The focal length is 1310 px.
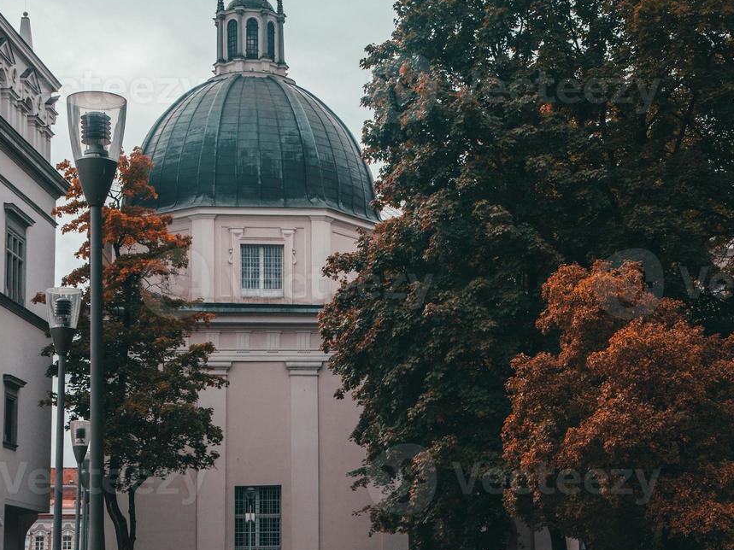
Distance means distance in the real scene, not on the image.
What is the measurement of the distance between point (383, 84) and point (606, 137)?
20.3 feet

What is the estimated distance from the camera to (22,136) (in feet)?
142

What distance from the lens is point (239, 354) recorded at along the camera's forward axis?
5239 centimetres

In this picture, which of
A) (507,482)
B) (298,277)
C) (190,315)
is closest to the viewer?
(507,482)

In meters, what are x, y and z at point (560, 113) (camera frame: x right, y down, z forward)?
(5.14, -4.31, 34.79)

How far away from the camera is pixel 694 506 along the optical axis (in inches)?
1021

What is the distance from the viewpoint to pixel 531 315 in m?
33.1

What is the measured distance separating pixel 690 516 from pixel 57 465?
510 inches

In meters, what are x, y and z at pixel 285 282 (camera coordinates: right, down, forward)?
(-3.32, 0.30, 54.23)

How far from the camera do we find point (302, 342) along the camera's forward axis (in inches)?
2072

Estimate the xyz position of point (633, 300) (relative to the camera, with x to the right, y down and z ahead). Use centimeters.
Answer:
(565, 53, 2752)

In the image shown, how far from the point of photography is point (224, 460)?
50969mm

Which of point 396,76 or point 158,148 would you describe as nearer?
point 396,76

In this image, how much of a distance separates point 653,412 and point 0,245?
23.6 metres

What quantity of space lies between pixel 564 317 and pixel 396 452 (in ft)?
25.7

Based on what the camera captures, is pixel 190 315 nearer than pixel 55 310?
No

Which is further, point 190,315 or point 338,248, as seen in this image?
point 338,248

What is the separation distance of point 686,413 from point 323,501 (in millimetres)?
26726

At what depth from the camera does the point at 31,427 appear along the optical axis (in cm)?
4406

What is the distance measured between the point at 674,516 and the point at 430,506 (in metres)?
7.62

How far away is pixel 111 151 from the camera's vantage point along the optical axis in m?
12.4

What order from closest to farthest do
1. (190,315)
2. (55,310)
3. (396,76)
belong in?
(55,310), (396,76), (190,315)

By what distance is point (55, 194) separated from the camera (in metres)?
46.6
